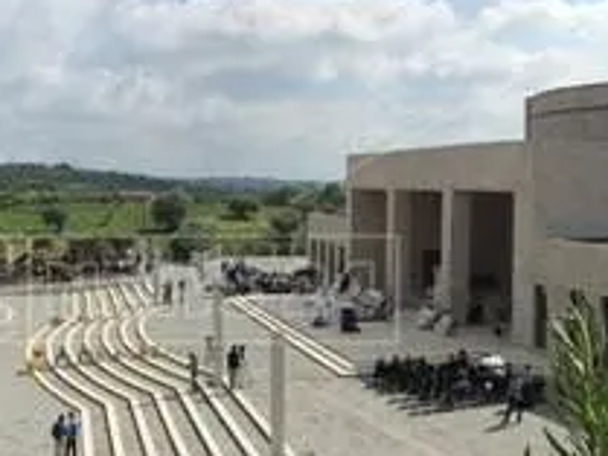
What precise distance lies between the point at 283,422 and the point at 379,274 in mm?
26925

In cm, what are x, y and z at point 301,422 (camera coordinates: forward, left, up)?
(3095, 7, -412)

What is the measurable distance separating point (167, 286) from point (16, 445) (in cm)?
3644

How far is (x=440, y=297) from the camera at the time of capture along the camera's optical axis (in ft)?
150

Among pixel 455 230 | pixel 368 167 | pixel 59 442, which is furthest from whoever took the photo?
pixel 368 167

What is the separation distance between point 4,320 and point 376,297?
17600 mm

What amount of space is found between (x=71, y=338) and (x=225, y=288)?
16057 millimetres

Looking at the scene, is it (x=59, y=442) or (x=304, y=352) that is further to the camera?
(x=304, y=352)

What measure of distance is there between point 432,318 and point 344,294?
22.5ft

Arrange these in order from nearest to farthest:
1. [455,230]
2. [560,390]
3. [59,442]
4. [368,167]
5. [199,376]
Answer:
[560,390], [59,442], [199,376], [455,230], [368,167]

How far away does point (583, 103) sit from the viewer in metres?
49.6

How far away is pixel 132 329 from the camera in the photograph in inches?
1933

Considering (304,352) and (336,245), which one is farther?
(336,245)

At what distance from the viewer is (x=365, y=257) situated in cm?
5648

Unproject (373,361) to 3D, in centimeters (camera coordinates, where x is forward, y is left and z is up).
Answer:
(3817, -177, -347)

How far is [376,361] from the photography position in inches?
1481

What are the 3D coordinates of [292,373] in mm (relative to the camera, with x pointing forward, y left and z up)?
(37587, 312, -3732)

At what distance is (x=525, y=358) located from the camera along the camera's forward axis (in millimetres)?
38010

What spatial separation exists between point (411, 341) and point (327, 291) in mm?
10907

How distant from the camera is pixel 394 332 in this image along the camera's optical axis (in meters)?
43.6

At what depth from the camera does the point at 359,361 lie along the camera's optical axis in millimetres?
38408

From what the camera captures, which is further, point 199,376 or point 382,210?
point 382,210

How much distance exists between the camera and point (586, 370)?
8017 mm
